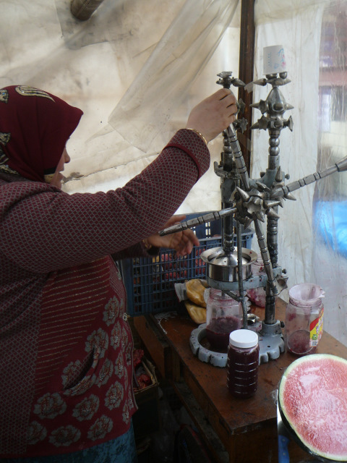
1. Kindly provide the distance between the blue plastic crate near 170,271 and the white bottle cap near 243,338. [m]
0.55 meters
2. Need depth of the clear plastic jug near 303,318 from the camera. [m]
1.48 meters
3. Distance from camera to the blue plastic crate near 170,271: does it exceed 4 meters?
no
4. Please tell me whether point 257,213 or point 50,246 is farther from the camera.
point 257,213
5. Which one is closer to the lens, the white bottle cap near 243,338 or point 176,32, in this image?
the white bottle cap near 243,338
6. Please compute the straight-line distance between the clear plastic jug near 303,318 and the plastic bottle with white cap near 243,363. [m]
0.27 meters
